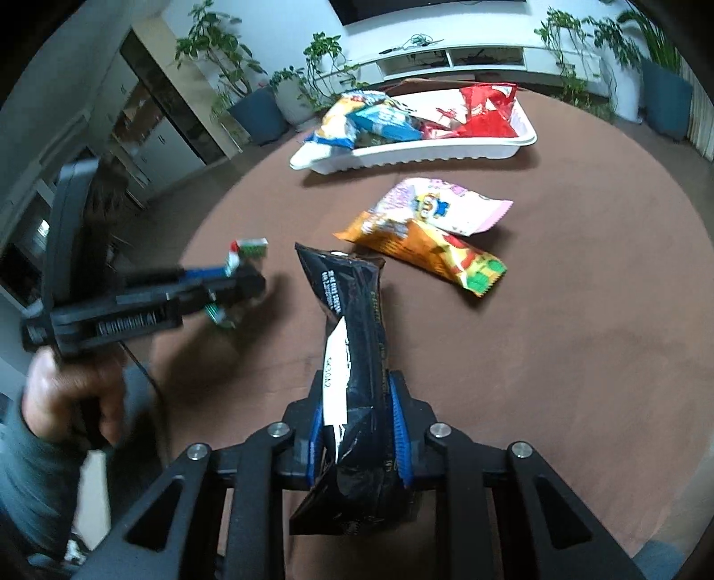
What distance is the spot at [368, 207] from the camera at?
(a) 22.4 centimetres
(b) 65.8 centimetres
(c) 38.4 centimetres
(a) 22.4 centimetres
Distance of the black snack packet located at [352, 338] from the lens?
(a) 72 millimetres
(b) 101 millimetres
(b) 101 millimetres
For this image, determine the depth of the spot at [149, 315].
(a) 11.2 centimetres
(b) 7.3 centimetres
(a) 11.2 centimetres
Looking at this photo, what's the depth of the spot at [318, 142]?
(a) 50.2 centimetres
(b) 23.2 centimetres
(b) 23.2 centimetres
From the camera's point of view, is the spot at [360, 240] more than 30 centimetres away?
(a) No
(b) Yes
(a) No
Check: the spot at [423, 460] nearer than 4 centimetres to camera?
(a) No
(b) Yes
(a) No
